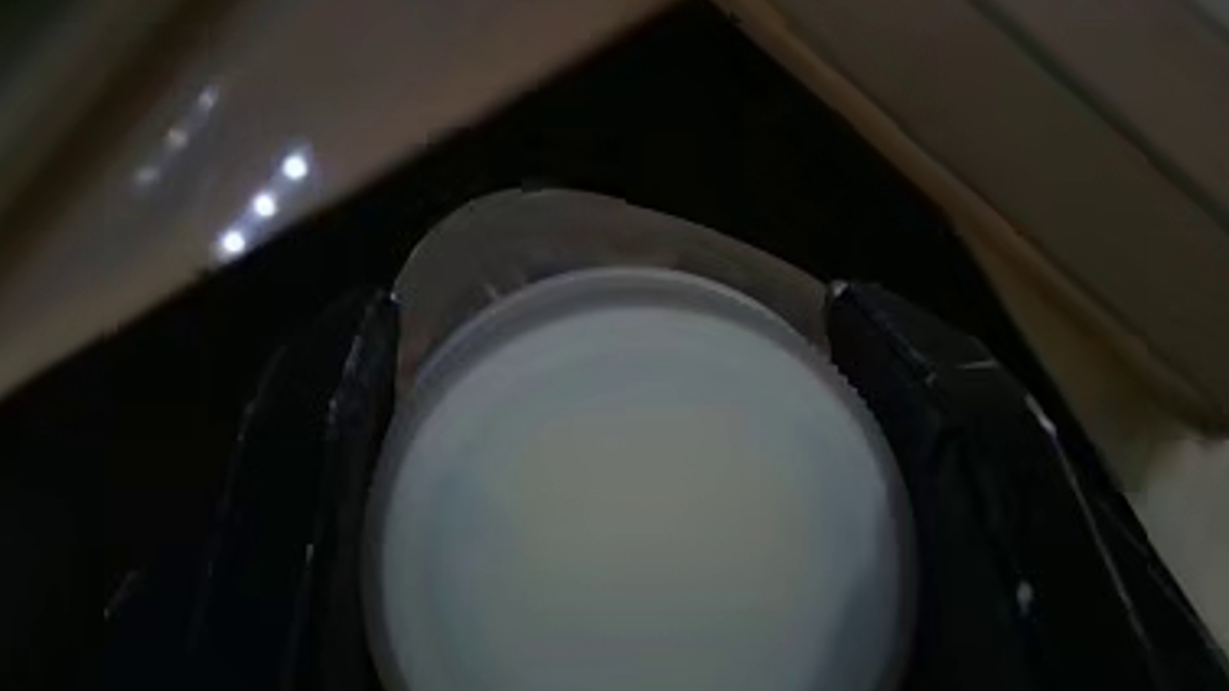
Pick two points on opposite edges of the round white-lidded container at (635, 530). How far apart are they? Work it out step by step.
Actual span ≈ 3.4 cm
Endpoints: (369, 496), (916, 566)
Span in the image = √((916 - 369)² + (566 - 496)²) = 551 px
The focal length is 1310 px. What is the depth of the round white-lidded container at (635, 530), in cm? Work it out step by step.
Distance = focal length · actual span / span in the image = 1310 · 3.4 / 551 = 8.1 cm
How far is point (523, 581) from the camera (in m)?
0.080
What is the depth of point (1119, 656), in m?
0.066
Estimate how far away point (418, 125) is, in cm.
65.1
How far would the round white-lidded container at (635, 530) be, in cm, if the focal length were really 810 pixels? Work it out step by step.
Distance = focal length · actual span / span in the image = 810 · 3.4 / 551 = 5.0 cm
